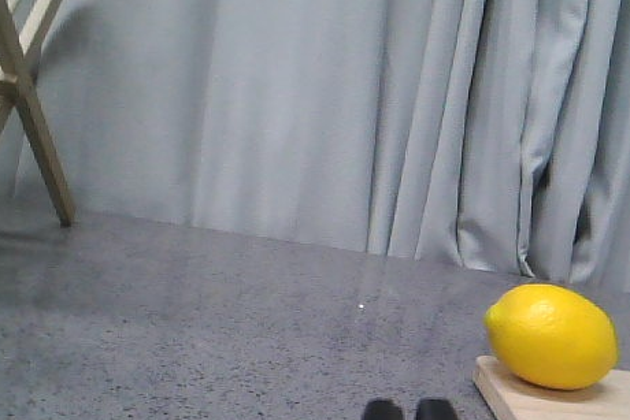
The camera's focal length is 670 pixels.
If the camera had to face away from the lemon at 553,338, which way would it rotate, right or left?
Left

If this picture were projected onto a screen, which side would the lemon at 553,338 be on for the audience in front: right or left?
Right

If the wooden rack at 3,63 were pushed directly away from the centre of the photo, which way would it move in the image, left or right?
Left

